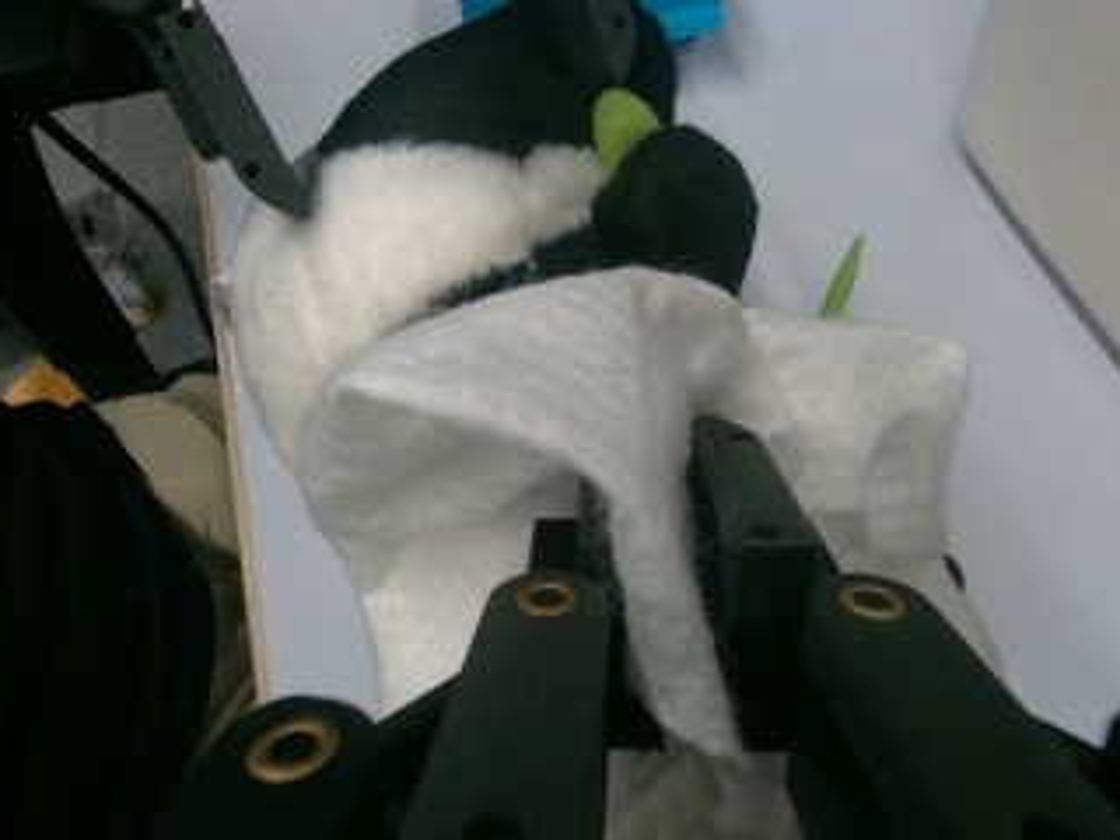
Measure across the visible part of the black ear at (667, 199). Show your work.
Actual size ≈ 3.1 cm
Edge pixels: (610, 185), (753, 220)
Apparent size = √((753 − 610)² + (220 − 185)²) = 147 px
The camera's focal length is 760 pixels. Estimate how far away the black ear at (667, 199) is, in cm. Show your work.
Depth = focal length × actual size ÷ apparent size = 760 × 3.1 ÷ 147 = 16.0 cm
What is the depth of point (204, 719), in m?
0.35
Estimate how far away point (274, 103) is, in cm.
39.5
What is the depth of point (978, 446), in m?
0.25
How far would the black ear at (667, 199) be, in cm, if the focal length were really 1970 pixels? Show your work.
Depth = focal length × actual size ÷ apparent size = 1970 × 3.1 ÷ 147 = 41.5 cm
